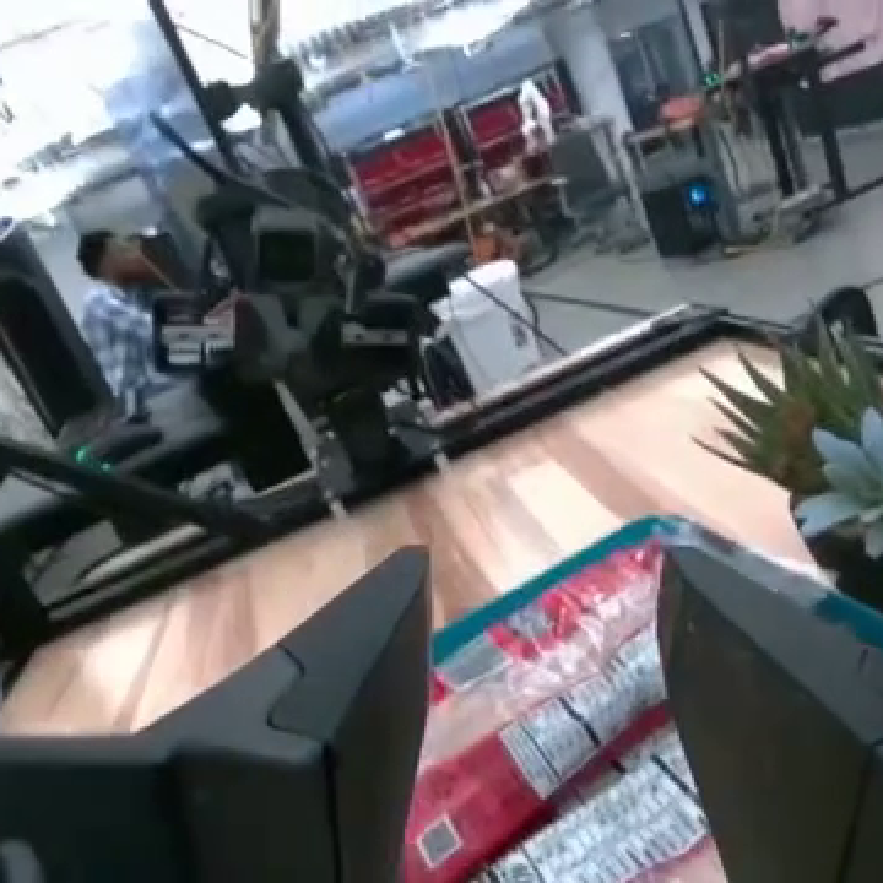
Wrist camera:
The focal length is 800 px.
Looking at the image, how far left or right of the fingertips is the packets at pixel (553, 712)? The horizontal offset in the image from the tool tip to the packets at pixel (553, 712) is 0.8 inches right.
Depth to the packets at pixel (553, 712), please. From the look of it, the packets at pixel (553, 712) are 11.7 inches from the camera.
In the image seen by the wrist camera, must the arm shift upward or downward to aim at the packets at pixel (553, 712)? Judging by the wrist camera, the tool tip reaches alignment with the packets at pixel (553, 712) by moving down.
